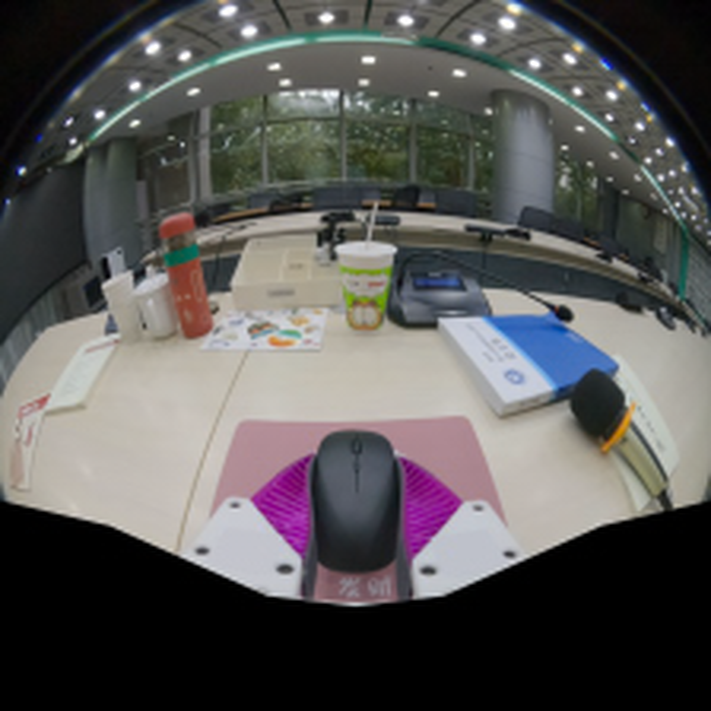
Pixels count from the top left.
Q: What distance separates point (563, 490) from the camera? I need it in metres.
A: 0.196
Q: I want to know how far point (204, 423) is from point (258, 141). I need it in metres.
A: 5.234
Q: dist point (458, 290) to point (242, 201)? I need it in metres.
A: 4.979
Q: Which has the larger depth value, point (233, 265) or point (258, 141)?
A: point (258, 141)
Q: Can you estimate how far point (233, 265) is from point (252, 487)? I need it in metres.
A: 1.763
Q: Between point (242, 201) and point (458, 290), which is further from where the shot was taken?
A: point (242, 201)
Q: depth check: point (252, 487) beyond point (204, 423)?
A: no
